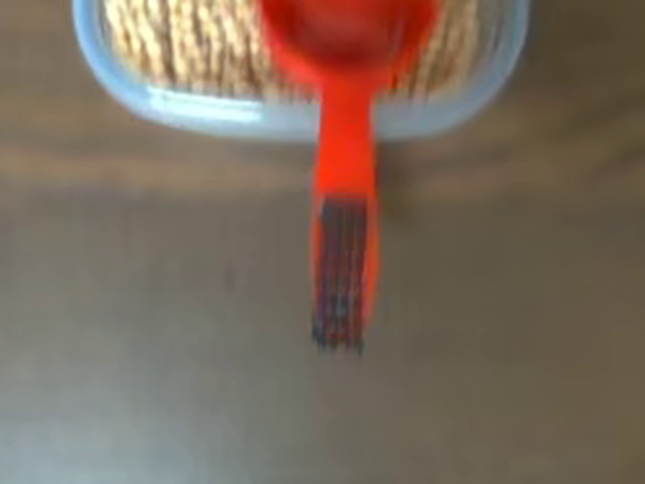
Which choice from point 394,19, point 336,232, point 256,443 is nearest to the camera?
point 336,232

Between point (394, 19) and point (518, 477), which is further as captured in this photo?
point (518, 477)

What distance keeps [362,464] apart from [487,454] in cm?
5.2

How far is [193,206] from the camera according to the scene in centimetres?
35.8

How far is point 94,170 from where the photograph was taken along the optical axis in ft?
1.17

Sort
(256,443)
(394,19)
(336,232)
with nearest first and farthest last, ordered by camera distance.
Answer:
1. (336,232)
2. (394,19)
3. (256,443)

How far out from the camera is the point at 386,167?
14.40 inches

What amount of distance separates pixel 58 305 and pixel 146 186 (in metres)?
0.06

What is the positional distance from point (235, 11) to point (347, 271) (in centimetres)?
10.7

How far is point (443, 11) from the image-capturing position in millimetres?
322

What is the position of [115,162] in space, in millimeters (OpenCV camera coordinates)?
(-89, -34, 356)

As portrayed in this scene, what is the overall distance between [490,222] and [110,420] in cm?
18.1

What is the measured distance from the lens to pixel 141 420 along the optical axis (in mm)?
350

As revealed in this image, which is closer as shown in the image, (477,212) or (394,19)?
(394,19)

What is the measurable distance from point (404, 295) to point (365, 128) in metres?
0.10

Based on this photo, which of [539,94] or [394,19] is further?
[539,94]

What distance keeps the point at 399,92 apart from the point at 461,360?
0.12 meters

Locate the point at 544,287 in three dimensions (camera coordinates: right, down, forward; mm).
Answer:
(93, 19, 367)

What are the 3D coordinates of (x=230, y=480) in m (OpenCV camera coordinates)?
(-0.039, 0.098, 0.351)

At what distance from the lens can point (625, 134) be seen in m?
0.38

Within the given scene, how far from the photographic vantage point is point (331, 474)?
35.4 cm

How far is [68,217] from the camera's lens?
353 millimetres

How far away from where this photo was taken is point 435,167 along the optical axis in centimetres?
36.7
